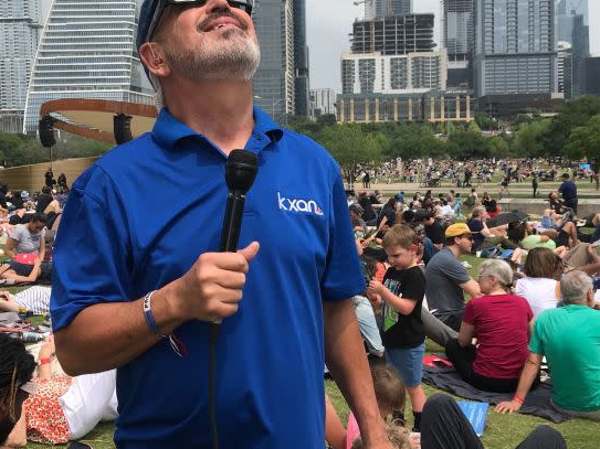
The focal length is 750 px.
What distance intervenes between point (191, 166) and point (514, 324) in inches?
234

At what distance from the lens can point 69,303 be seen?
5.00ft

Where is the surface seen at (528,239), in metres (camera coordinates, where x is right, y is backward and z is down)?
(4.60, -15.18, 0.31)

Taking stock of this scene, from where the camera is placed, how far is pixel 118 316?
4.82ft

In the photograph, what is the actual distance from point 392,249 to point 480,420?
1561 millimetres

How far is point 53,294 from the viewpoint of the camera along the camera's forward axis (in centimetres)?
155

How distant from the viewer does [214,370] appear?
4.84 feet

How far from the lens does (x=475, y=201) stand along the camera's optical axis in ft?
93.3

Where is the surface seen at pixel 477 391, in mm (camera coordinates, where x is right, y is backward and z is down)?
(1676, -7156, 1571)

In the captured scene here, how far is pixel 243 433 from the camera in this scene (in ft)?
4.98

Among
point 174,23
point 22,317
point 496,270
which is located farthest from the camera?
point 22,317

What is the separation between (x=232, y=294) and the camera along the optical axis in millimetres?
1385

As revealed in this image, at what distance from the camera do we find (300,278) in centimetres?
160

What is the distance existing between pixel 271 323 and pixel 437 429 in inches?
122

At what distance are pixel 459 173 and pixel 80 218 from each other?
7985 cm

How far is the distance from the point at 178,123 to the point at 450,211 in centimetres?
2147

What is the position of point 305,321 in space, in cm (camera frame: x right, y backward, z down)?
(1, -161, 21)

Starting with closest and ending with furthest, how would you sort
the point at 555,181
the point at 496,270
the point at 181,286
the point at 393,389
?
1. the point at 181,286
2. the point at 393,389
3. the point at 496,270
4. the point at 555,181

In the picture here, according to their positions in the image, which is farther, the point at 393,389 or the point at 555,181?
the point at 555,181

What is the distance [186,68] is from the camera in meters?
1.74

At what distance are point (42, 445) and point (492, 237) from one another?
1368 centimetres

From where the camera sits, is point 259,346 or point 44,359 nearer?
point 259,346

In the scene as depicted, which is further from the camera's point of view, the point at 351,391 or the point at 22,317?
the point at 22,317
